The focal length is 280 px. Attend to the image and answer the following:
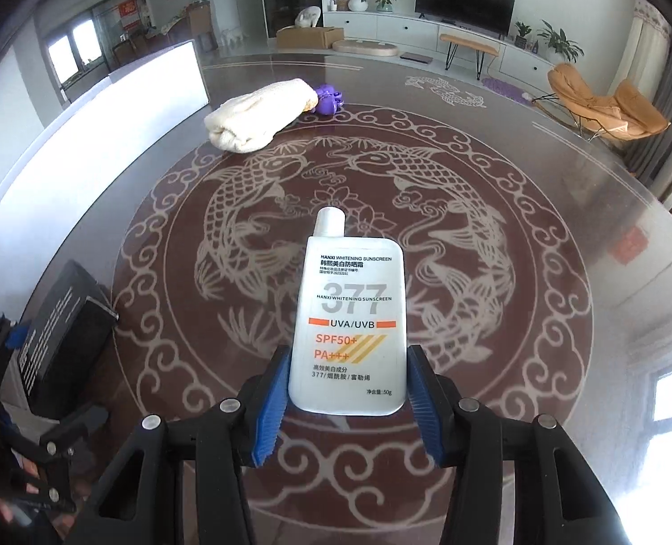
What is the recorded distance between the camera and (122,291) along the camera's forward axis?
15.4cm

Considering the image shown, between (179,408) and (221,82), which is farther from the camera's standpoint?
(221,82)

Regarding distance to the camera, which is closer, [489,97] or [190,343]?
[190,343]

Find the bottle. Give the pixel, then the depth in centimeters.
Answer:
(351,306), 12.1 centimeters

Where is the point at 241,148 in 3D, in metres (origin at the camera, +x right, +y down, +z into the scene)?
(-0.076, -0.100, 0.196)

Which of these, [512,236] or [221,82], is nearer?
[512,236]

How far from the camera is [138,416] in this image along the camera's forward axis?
4.40 inches

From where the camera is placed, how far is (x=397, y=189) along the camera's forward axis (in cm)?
18.6

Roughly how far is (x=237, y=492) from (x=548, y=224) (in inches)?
9.63

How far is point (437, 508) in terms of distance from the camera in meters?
0.09

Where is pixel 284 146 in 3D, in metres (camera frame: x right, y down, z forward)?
(-0.046, -0.110, 0.221)

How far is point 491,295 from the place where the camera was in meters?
0.14

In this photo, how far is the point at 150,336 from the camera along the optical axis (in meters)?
0.14

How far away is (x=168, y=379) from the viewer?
0.12m

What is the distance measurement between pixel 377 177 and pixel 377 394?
15.1cm

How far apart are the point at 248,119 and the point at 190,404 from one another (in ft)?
0.65

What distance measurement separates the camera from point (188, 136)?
254 mm

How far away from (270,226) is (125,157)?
0.22m
